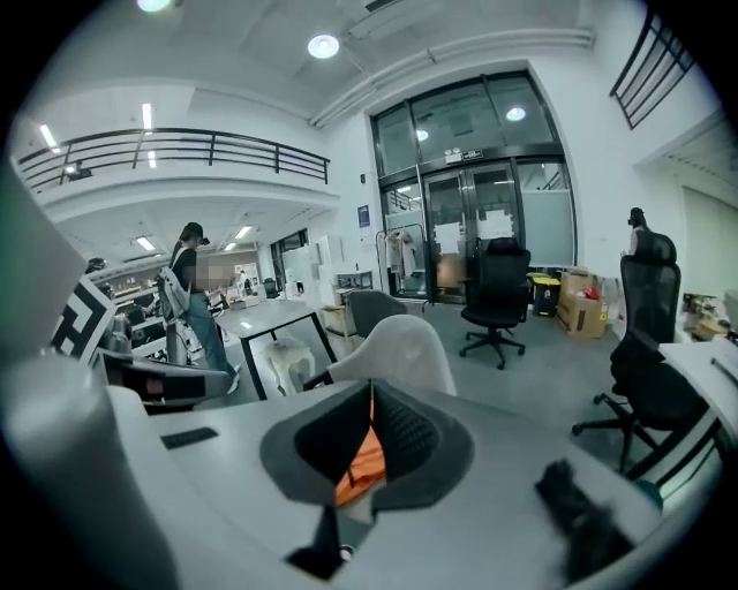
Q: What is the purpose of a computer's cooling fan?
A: It moves air to carry heat away from the computer's components.
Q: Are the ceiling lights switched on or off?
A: The ceiling lights are switched on.
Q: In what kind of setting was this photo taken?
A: An indoor office or workspace
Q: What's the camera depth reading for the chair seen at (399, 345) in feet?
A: 2.1 feet.
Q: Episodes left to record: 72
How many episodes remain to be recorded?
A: 72 episodes
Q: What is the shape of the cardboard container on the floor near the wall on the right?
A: Box-shaped
